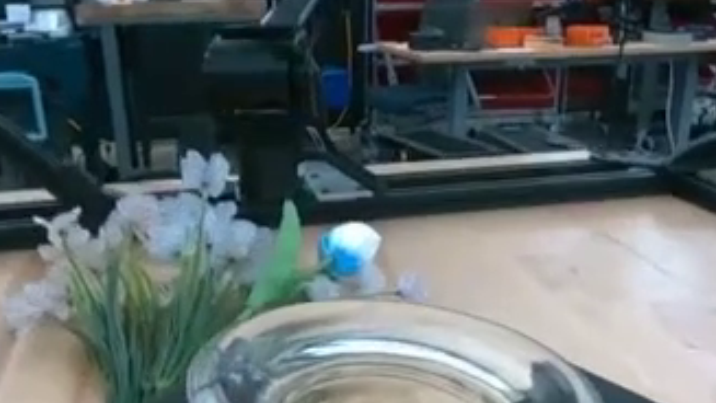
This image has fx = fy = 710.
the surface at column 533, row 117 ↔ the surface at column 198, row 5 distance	75.0 inches.
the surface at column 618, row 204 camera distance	25.1 inches.
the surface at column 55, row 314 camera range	16.3 inches.
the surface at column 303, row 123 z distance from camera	22.2 inches.
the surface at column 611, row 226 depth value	22.8 inches.
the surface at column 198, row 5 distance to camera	97.0 inches.
